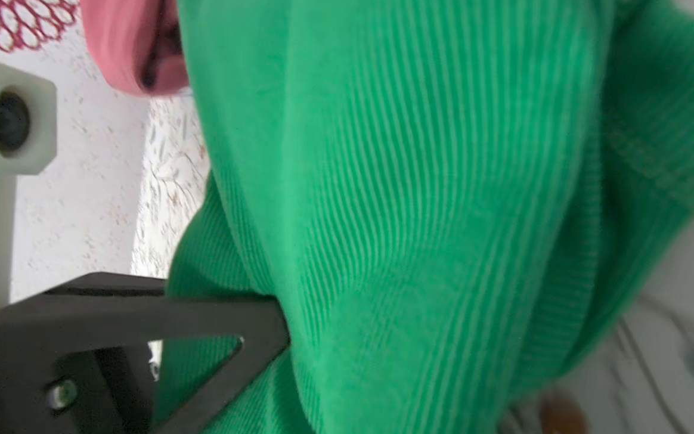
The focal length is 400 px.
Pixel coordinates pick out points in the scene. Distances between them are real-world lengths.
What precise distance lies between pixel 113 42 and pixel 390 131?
264 mm

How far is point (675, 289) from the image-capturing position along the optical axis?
0.223ft

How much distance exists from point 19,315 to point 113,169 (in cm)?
56.0

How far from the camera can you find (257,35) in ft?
0.319

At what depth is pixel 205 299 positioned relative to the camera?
125mm

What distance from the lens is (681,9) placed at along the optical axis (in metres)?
0.064

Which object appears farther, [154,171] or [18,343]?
[154,171]

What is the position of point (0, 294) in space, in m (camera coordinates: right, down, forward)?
(-0.103, 0.021, 0.133)

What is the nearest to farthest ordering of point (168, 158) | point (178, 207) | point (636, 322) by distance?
point (636, 322), point (178, 207), point (168, 158)

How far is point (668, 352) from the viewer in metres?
0.069

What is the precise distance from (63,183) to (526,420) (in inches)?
25.75

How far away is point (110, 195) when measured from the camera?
609mm

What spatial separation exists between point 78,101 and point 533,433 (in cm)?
64.4

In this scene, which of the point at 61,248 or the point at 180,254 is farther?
the point at 61,248

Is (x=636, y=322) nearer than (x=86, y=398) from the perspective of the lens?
Yes

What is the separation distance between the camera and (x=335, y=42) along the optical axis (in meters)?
0.073

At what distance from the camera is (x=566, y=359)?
78 mm

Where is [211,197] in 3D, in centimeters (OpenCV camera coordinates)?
(-4.1, -0.6, 12.9)

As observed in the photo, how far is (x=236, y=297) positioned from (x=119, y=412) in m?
0.044

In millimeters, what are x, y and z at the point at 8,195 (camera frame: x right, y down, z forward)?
(-106, -7, 137)

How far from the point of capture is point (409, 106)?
67 mm

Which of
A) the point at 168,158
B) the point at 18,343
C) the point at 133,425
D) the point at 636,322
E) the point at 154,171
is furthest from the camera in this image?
the point at 154,171

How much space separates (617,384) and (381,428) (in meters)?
0.050
